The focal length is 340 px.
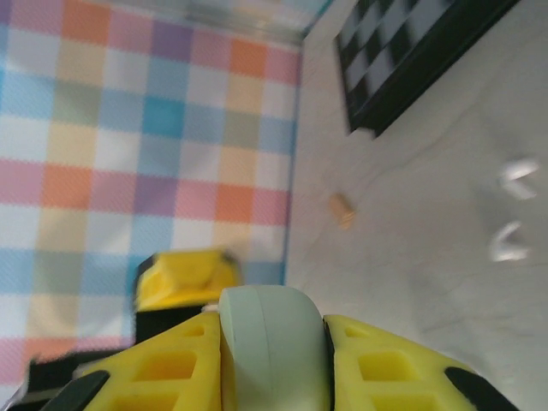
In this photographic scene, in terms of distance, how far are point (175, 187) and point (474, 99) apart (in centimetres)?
59.5

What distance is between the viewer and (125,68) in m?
0.723

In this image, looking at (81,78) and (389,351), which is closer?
(389,351)

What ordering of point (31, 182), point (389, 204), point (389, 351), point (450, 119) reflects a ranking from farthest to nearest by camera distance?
1. point (31, 182)
2. point (389, 204)
3. point (450, 119)
4. point (389, 351)

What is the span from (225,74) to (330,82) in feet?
0.933

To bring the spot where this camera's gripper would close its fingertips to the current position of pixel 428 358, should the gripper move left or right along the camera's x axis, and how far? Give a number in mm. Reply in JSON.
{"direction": "right", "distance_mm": 30}

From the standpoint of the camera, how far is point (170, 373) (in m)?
0.072

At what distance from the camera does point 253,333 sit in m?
0.076

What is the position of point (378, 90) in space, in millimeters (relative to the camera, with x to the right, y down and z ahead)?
(128, -138, 397)

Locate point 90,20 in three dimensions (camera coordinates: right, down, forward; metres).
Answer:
(-0.380, -0.395, 0.705)

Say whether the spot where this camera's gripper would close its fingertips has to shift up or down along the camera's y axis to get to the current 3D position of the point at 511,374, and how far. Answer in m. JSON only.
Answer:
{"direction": "down", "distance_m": 0.095}

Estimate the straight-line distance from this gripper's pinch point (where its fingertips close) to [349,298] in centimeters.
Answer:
42.5

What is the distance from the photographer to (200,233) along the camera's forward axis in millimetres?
760

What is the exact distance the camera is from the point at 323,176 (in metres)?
0.612

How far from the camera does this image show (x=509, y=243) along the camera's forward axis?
0.854ft

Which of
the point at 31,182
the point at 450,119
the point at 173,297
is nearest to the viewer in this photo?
the point at 173,297

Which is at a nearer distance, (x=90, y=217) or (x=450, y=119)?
(x=450, y=119)

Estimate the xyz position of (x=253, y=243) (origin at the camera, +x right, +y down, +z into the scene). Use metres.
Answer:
(-0.040, 0.087, 0.797)

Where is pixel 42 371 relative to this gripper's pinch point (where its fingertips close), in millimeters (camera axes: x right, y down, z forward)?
(-125, 54, 88)

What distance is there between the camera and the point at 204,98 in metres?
0.772

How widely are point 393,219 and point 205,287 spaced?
0.310 m

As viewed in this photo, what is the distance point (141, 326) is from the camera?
0.196 metres

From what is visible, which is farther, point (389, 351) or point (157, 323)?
point (157, 323)

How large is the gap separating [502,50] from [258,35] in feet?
2.057

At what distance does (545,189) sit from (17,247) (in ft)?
2.679

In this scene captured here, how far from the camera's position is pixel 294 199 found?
74.1 centimetres

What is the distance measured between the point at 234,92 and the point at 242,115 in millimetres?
56
